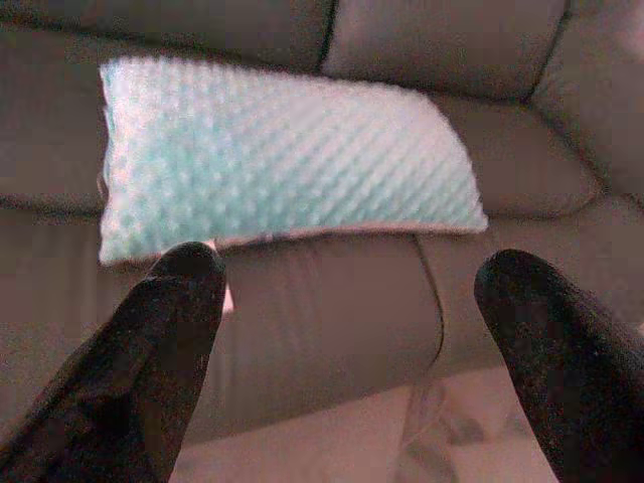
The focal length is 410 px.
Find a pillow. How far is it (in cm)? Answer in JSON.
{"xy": [272, 151], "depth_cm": 39.0}
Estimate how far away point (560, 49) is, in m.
0.904
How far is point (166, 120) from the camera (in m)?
0.363
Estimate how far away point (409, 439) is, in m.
0.847
